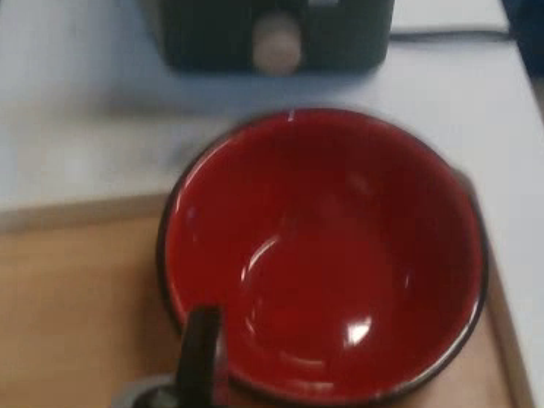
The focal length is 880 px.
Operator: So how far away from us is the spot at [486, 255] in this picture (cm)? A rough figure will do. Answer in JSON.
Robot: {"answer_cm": 42}
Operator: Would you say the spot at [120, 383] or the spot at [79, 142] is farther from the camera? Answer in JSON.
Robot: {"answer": "spot at [79, 142]"}
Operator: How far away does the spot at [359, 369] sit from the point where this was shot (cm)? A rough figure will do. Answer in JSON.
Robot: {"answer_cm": 44}
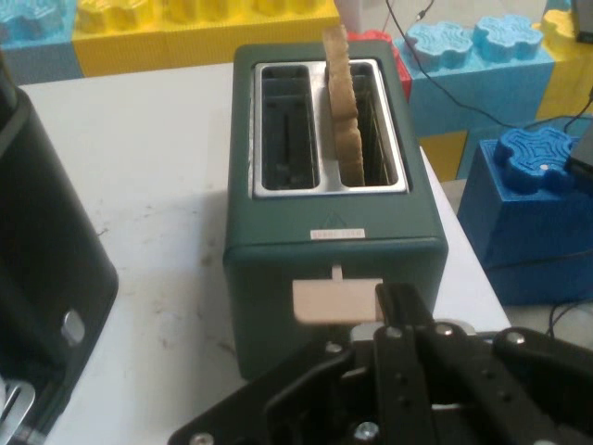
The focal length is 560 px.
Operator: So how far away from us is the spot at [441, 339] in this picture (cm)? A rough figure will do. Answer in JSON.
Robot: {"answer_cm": 14}
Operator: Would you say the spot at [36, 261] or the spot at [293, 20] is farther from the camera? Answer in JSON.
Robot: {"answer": "spot at [293, 20]"}
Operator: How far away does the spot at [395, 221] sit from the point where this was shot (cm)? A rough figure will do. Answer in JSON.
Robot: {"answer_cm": 32}
